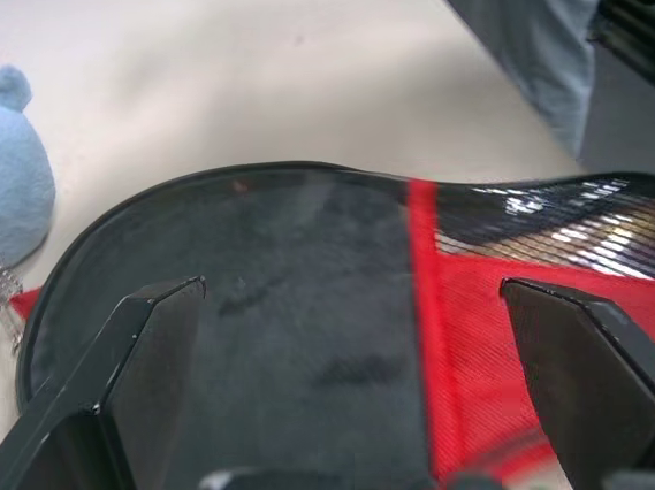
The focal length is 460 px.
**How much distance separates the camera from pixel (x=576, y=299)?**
~81 millimetres

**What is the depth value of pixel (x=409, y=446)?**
~144 millimetres

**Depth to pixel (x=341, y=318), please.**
~178 millimetres

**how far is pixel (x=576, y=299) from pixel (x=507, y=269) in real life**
~104 millimetres

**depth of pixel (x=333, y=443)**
~148 millimetres

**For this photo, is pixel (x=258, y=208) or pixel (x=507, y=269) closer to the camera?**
Pixel (x=507, y=269)

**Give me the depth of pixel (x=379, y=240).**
~198 millimetres

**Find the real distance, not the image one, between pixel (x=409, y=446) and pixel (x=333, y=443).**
~25 millimetres

